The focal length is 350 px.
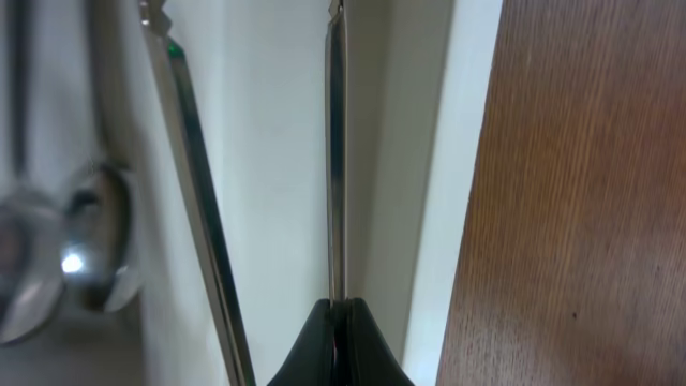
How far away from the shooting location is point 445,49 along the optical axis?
110 mm

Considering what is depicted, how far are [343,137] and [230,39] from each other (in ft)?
0.21

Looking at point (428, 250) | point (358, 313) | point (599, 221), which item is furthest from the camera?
point (599, 221)

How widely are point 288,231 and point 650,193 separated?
0.19 metres

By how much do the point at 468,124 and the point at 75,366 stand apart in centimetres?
21.3

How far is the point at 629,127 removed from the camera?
173mm

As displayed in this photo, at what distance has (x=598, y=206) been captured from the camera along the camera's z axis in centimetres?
18.3

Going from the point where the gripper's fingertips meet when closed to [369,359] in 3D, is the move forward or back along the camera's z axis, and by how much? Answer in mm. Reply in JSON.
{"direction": "back", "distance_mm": 34}

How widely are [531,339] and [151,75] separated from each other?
0.24 meters

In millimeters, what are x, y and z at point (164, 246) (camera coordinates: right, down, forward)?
(-85, 25, 163)

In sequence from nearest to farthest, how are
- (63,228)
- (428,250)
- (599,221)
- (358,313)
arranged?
1. (358,313)
2. (428,250)
3. (63,228)
4. (599,221)

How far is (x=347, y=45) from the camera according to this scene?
0.15 meters

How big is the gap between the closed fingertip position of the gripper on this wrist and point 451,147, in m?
0.07

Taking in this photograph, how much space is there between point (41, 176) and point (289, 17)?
0.420 ft

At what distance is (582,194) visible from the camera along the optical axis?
181 mm

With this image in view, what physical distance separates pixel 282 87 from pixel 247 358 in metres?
0.14

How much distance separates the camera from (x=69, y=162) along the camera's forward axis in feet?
0.49

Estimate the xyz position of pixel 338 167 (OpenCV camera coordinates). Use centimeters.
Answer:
(-0.3, -1.2, 16.3)

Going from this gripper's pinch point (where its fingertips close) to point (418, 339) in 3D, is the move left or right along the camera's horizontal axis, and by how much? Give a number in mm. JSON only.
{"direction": "right", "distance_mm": 30}

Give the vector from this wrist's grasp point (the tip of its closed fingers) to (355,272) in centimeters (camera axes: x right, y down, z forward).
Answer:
(0.7, 0.6, 8.1)

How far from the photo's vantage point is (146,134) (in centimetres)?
15.0

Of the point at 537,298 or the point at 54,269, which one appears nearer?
the point at 54,269

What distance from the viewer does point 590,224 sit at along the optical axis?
0.610 ft

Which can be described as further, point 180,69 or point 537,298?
point 537,298

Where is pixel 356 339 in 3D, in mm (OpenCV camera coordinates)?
(2, 29, 69)

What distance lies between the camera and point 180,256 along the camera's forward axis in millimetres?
165

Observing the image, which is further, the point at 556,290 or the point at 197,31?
the point at 556,290
